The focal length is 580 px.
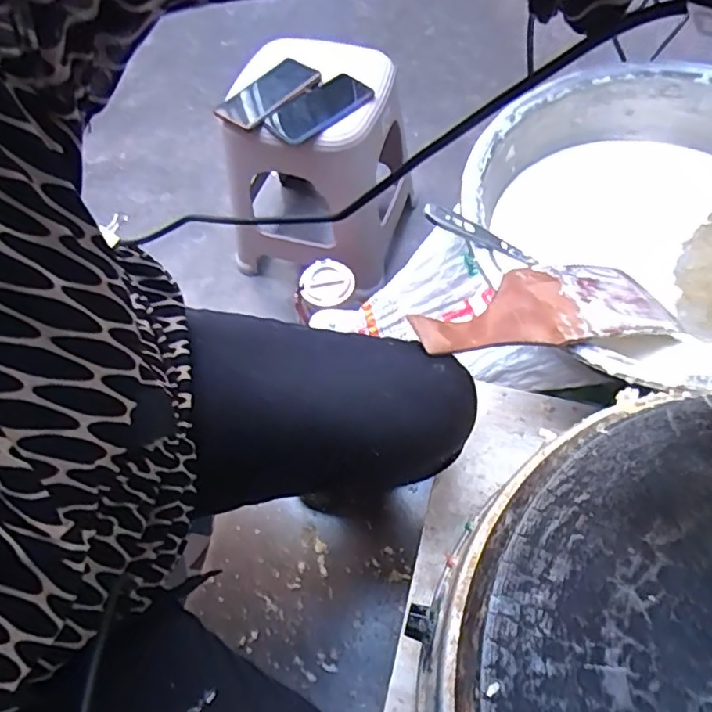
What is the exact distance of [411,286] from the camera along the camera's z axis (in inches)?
31.35

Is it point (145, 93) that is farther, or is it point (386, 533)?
point (145, 93)

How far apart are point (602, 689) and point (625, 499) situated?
13.5 cm

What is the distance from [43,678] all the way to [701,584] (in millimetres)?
432

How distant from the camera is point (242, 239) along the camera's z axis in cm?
111.2

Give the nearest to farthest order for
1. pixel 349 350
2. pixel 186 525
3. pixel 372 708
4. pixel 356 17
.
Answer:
pixel 186 525 < pixel 349 350 < pixel 372 708 < pixel 356 17

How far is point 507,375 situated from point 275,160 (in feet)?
1.58

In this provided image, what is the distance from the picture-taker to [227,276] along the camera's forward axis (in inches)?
46.68

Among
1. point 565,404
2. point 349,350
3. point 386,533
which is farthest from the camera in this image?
point 386,533

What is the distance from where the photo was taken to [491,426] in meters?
0.67

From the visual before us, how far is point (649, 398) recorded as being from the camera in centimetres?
53.9

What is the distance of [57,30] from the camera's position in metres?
0.21

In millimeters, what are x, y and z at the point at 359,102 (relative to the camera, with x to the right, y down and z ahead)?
(5, -389, 891)

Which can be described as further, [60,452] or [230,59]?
[230,59]

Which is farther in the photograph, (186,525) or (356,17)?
(356,17)

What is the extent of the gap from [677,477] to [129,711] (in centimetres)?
42.7

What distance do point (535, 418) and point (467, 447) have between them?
0.09 metres

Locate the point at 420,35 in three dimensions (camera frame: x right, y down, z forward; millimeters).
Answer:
(173, -858, 1552)

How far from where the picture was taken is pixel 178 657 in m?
0.42

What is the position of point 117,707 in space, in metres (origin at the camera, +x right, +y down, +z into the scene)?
(-0.154, 0.227, 0.374)

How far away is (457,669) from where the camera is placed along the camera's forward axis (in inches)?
16.33

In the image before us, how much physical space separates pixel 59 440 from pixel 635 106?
2.715ft

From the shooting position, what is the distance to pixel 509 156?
767 mm
